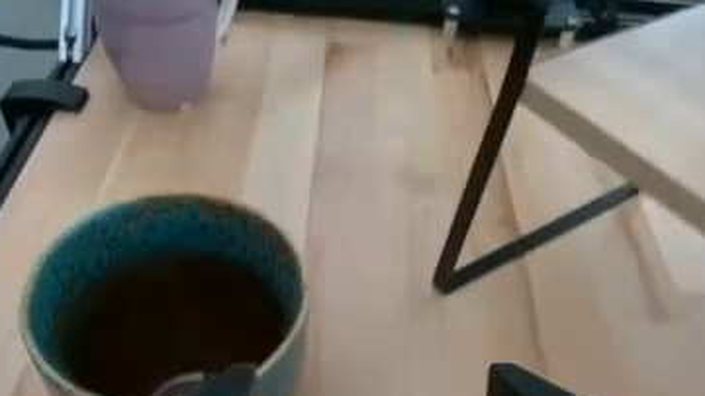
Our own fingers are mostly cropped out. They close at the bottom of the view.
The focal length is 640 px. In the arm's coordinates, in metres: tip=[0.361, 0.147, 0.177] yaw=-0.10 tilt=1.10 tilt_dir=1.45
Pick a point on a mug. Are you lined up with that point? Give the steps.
Mug: at (163, 322)
Spot straight below the gripper: below the picture
Gap right in the picture ≈ -0.078 m
Gap up in the picture ≈ 0.122 m
Picture right, in the arm's axes = (cos(yaw), sin(yaw)) = (cos(-0.10), sin(-0.10)) = (0.995, -0.100)
Picture up, in the arm's axes = (-sin(yaw), cos(yaw)) = (0.100, 0.995)
Move = gap right × picture right + gap up × picture up = -0.078 × (0.995, -0.100) + 0.122 × (0.100, 0.995) = (-0.065, 0.129) m
New position = tip + move = (0.361, 0.147) + (-0.065, 0.129) = (0.296, 0.276) m
Length of the move = √((-0.065)² + 0.129²) = 0.144 m
Lined up (within 0.02 m)? 0.144 ≥ 0.02, so no
